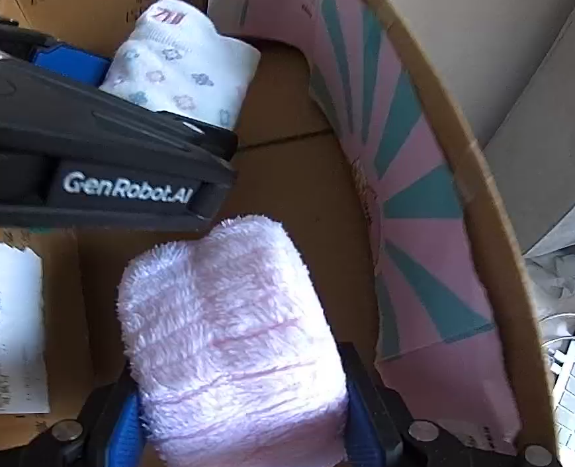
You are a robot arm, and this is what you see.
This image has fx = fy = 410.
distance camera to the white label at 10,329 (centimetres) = 10
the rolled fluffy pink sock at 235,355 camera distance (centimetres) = 9
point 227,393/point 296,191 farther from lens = point 296,191
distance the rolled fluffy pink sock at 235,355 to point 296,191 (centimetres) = 10
